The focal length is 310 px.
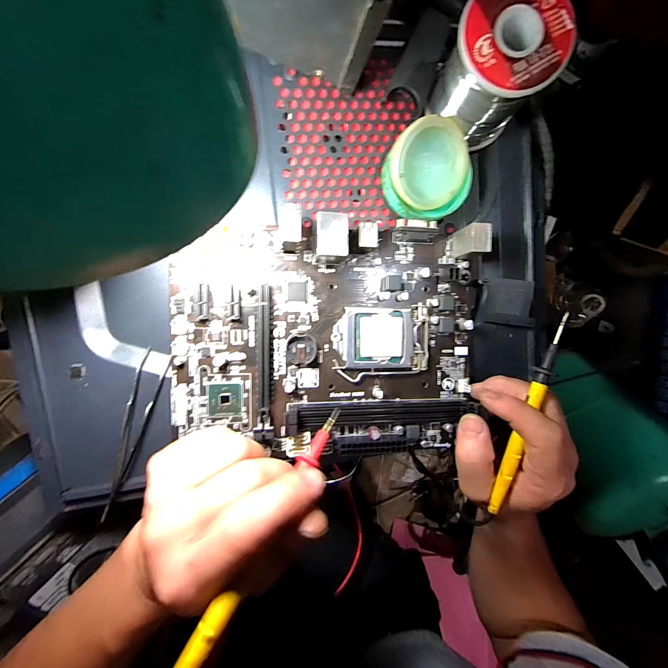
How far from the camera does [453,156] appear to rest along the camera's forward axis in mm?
227

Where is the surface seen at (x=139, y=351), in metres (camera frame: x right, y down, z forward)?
(-0.134, 0.012, 0.211)

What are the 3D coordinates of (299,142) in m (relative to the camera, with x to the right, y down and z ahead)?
(-0.025, -0.138, 0.221)

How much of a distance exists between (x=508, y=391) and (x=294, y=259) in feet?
0.597

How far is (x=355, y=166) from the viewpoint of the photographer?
0.230m

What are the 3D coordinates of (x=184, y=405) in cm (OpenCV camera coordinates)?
(-10.3, 4.9, 21.1)

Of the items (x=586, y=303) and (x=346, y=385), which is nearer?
(x=346, y=385)

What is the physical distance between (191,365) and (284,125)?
7.17 inches

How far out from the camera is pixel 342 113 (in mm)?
225

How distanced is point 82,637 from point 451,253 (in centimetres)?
34.0

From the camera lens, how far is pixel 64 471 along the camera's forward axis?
0.664 feet

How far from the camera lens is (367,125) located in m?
0.229

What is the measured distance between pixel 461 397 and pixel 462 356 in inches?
1.32

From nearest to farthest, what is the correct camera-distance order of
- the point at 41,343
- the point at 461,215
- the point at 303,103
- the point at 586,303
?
the point at 41,343 → the point at 303,103 → the point at 461,215 → the point at 586,303

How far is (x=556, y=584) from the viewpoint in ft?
0.961

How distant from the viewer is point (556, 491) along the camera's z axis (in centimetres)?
19.8

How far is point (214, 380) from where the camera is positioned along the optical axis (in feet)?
0.705

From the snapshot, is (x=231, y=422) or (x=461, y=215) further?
(x=461, y=215)

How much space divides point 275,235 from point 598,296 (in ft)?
2.179

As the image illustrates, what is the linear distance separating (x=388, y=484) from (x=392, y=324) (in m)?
0.614

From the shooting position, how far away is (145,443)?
0.700ft

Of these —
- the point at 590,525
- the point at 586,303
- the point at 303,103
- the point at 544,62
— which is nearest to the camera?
the point at 544,62

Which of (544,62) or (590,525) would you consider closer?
(544,62)
